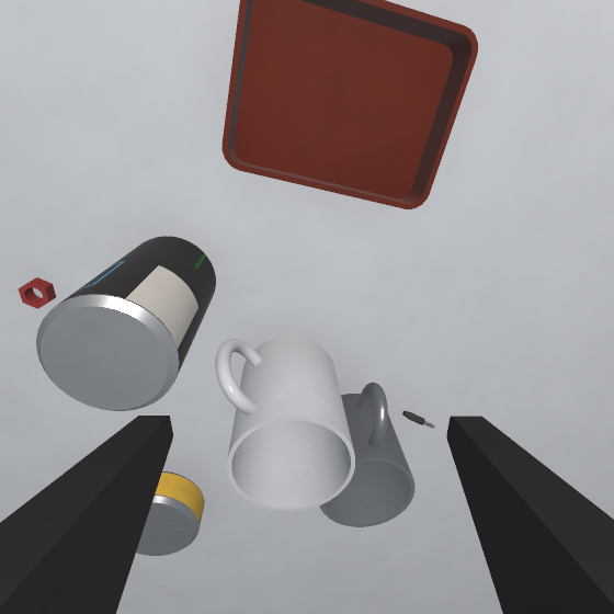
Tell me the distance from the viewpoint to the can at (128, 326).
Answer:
Looks like 16.9 centimetres.
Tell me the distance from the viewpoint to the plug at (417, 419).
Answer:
Looks like 35.3 centimetres.
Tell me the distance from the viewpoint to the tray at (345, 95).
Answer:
Looks like 24.1 centimetres.
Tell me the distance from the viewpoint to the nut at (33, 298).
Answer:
Looks like 28.2 centimetres.
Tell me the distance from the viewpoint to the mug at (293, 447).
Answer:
Looks like 30.6 centimetres.
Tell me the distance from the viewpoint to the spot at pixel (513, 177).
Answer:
Looks like 27.2 centimetres.
